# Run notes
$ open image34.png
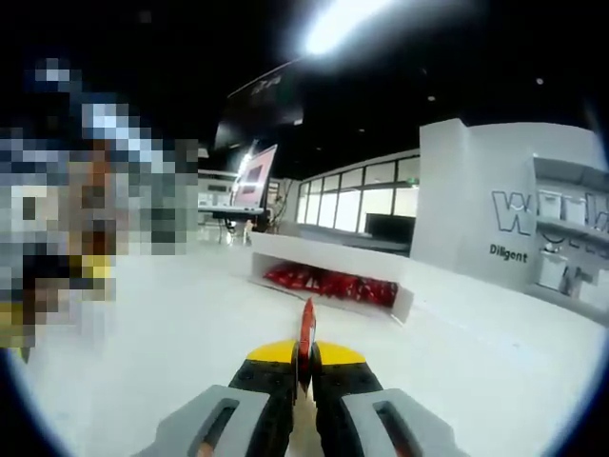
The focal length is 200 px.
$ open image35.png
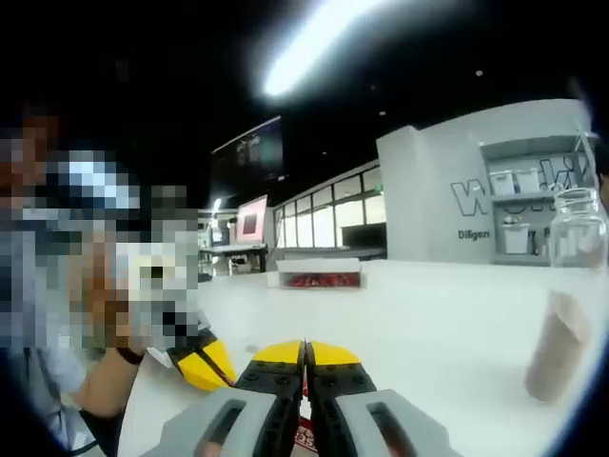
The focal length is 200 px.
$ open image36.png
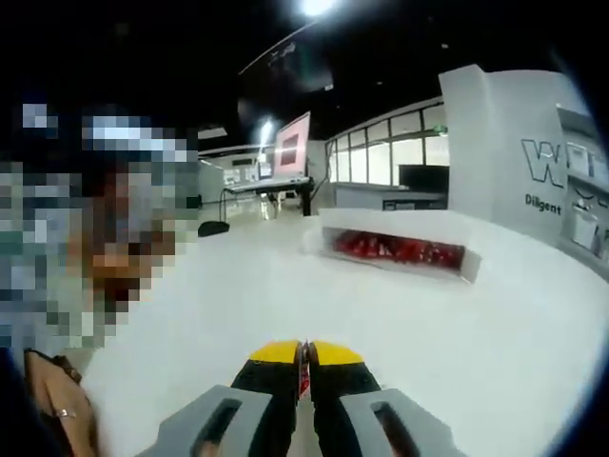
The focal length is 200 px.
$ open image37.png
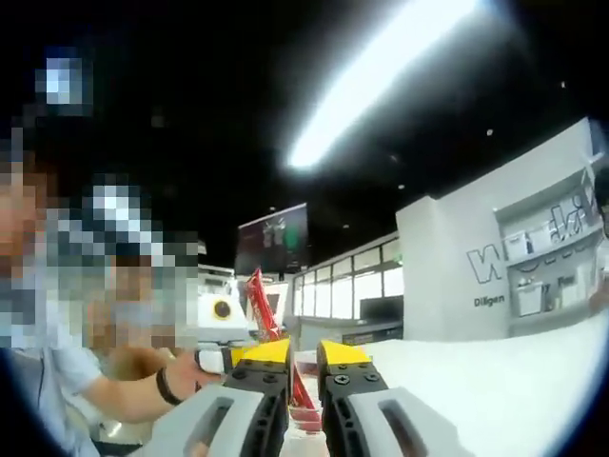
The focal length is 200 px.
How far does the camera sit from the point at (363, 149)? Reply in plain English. The camera is 2051 mm from the point at (363, 149).
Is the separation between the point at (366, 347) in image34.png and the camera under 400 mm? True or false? True
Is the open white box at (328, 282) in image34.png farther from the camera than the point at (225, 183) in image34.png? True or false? False
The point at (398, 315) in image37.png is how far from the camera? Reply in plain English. Maybe 3026 mm.
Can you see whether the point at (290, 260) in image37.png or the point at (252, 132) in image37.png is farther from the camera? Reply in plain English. Probably the point at (252, 132) in image37.png.
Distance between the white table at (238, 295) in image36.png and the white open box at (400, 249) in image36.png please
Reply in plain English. About 251 mm.
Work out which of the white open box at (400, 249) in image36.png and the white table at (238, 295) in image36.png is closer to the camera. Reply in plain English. Closer: the white table
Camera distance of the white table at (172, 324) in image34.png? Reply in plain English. Roughly 159 mm from the viewpoint.
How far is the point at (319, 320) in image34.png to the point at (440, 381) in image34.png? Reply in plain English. It's about 154 mm.
